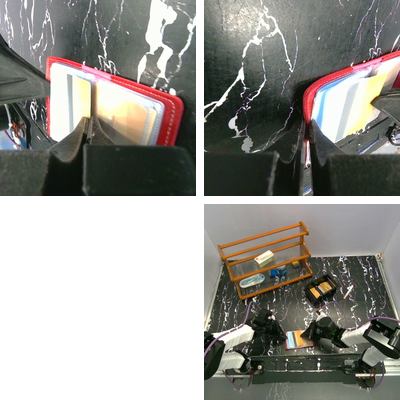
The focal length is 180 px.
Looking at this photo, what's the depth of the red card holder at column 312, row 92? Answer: 5 inches.
